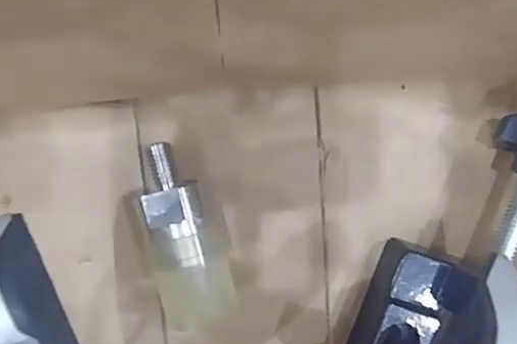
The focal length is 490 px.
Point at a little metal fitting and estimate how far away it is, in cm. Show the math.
Location: (184, 240)
Endpoints: (170, 146), (202, 323)
Span in pixels = sqrt((202 - 170)**2 + (323 - 146)**2) = 180 px
Actual span ~ 6.3 cm
Distance = focal length * actual span / span in pixels = 490 * 6.3 / 180 = 17.1 cm
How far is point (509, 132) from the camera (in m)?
0.152
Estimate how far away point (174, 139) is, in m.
0.167
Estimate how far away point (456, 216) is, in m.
0.182
